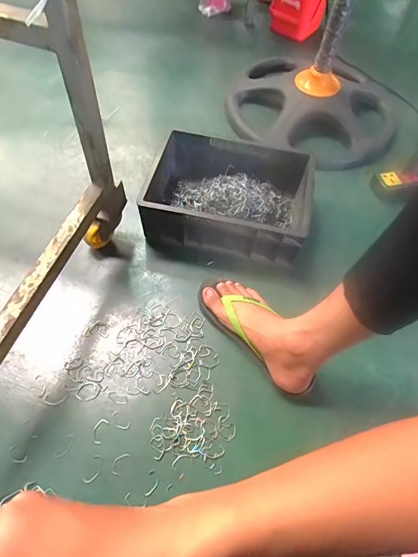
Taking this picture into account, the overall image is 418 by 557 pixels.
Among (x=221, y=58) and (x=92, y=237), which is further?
(x=221, y=58)

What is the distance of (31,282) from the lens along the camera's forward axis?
1.803 ft

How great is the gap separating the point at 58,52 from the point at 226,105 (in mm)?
664

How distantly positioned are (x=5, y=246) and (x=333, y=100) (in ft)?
2.98

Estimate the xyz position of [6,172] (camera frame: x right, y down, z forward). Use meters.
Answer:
(-0.491, -0.257, 0.885)

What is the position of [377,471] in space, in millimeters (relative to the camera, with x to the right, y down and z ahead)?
(113, 130, 245)

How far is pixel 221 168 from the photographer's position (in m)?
0.88

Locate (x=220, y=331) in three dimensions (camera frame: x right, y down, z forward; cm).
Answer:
(2.1, 10.2, 70.4)

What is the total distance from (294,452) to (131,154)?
2.509ft

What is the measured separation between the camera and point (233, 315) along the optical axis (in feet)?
2.16

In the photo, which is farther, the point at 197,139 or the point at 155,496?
the point at 197,139

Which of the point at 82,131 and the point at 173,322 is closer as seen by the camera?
the point at 82,131

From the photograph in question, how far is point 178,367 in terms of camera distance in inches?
26.16

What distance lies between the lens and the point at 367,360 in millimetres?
691

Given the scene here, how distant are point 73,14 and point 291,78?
734mm

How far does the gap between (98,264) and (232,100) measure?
0.64m

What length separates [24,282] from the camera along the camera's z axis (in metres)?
0.55

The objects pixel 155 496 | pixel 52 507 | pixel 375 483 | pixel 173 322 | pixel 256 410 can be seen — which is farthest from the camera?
pixel 173 322

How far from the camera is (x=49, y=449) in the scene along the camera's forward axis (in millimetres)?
585

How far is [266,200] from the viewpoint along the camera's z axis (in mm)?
818

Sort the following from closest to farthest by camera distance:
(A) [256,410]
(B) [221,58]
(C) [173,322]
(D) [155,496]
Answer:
(D) [155,496], (A) [256,410], (C) [173,322], (B) [221,58]

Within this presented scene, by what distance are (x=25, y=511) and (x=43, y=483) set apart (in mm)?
448

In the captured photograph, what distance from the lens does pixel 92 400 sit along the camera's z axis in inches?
24.66
